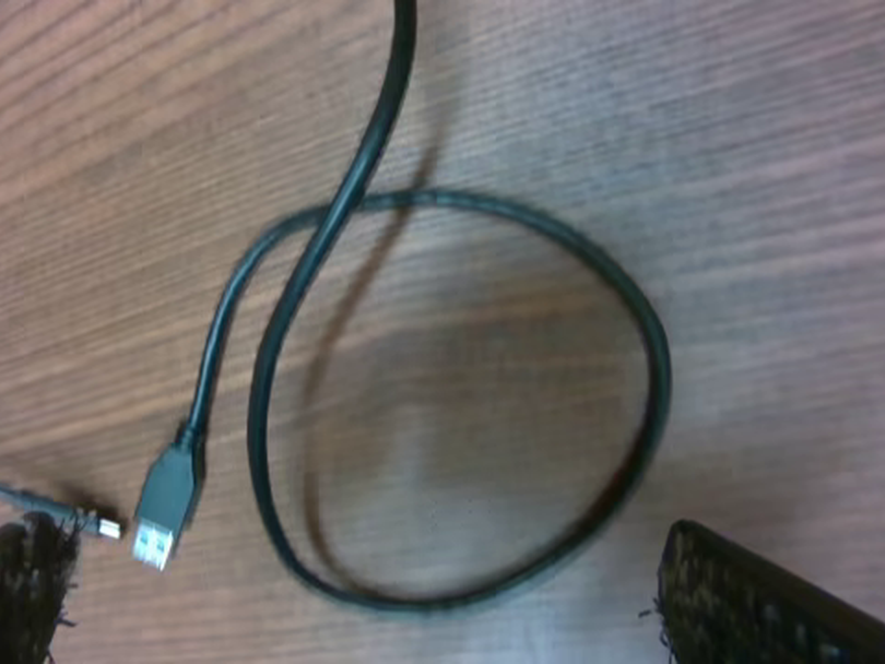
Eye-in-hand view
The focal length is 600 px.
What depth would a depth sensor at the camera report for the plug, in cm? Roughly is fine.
19 cm
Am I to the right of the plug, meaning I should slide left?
yes
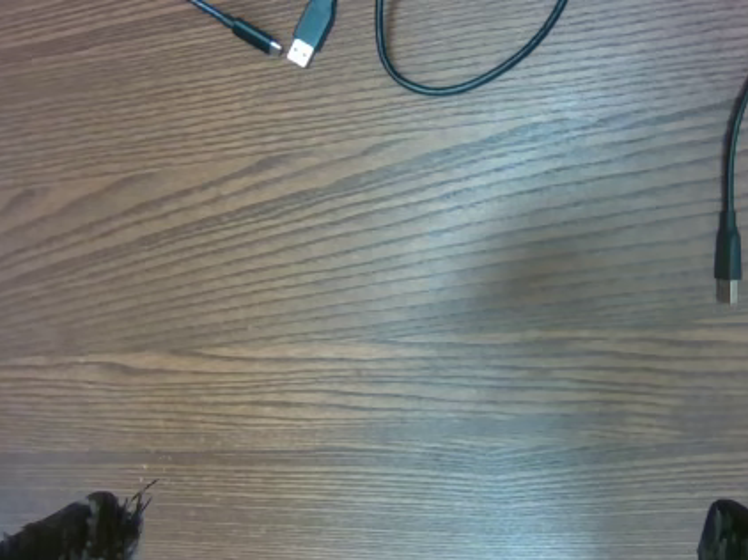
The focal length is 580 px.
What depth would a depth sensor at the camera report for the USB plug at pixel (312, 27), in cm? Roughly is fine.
33 cm
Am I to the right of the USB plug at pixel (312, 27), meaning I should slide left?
yes
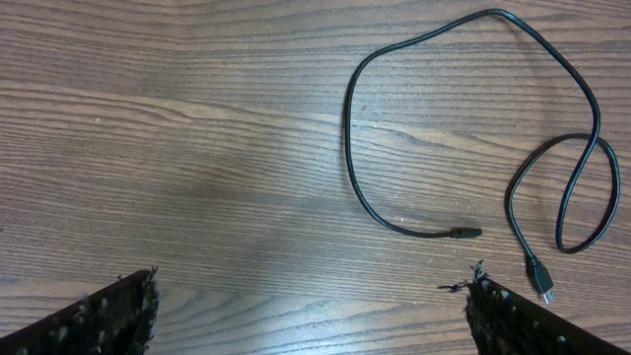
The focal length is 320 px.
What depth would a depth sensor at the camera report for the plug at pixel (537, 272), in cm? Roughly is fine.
30 cm
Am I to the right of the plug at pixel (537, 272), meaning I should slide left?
no
